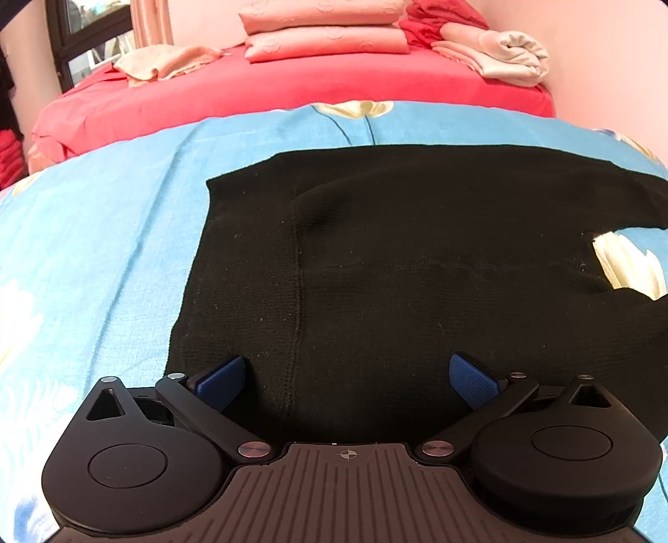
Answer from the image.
deeper object, the point at 459,354 vs the point at 126,456 - The point at 459,354.
the point at 398,160 distance to camera - 24.8 cm.
the point at 279,268 distance from lens - 17.4 cm.
